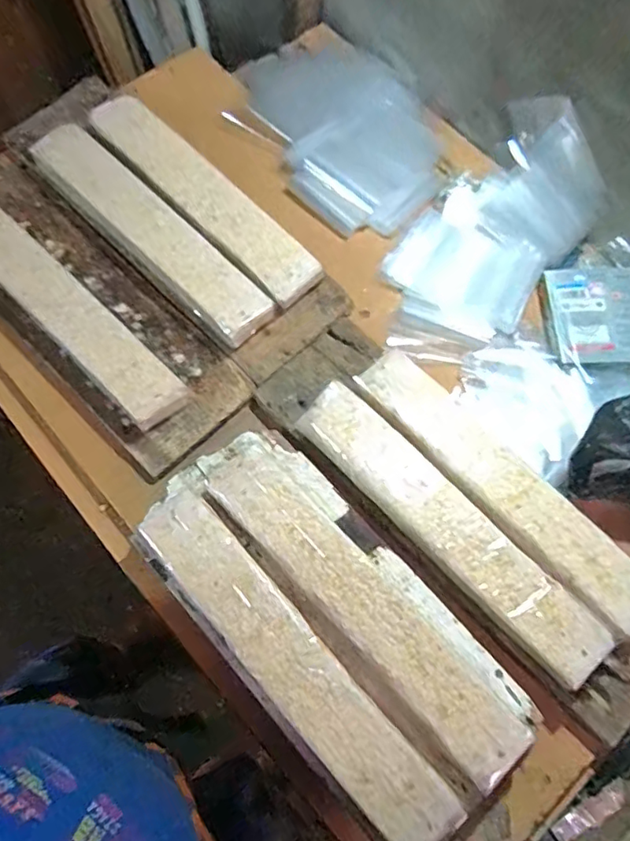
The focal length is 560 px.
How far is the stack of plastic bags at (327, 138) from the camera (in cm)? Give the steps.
Edge pixels: (291, 50), (391, 235)
Actual span: about 30.1 cm
Apparent span = sqrt((391 - 291)^2 + (235 - 50)^2) = 210 px
Depth = focal length * actual span / apparent span = 560 * 30.1 / 210 = 80.3 cm
